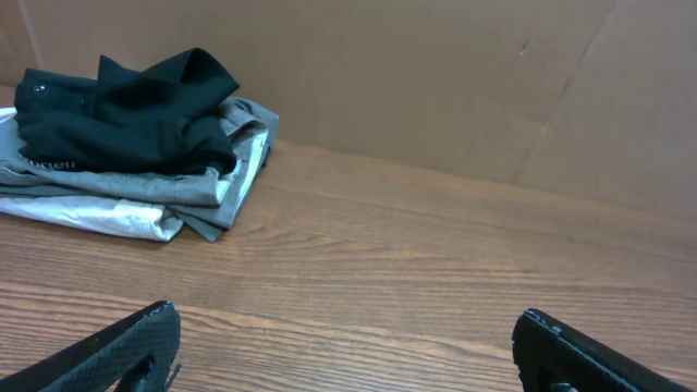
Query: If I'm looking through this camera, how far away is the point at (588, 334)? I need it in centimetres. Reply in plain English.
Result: The distance between the lens and the point at (588, 334) is 35.5 cm.
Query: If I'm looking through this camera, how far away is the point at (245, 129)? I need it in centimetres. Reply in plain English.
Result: The distance between the lens and the point at (245, 129) is 45.5 cm.
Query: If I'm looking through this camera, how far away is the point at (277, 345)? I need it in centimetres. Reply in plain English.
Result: The distance between the lens and the point at (277, 345) is 27.2 cm.
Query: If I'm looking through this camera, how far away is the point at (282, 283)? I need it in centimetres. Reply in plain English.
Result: The distance between the lens and the point at (282, 283) is 32.8 cm.
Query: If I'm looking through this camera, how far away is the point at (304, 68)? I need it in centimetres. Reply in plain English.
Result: The distance between the lens and the point at (304, 68) is 53.4 cm.
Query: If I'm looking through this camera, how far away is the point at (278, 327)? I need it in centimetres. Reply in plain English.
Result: The distance between the lens and the point at (278, 327) is 28.7 cm.
